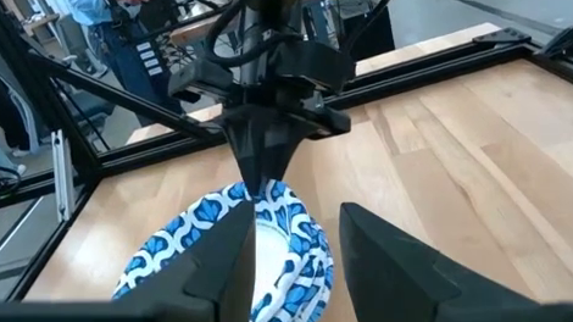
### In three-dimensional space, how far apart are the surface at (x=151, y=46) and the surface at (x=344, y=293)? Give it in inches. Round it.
71

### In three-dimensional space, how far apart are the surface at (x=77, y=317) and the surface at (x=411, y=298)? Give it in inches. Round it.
2

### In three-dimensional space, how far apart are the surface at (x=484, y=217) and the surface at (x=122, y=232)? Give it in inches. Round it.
17

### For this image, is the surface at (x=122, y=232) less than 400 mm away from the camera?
no

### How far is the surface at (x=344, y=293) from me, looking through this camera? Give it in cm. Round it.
34

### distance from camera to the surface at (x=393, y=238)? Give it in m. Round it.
0.08

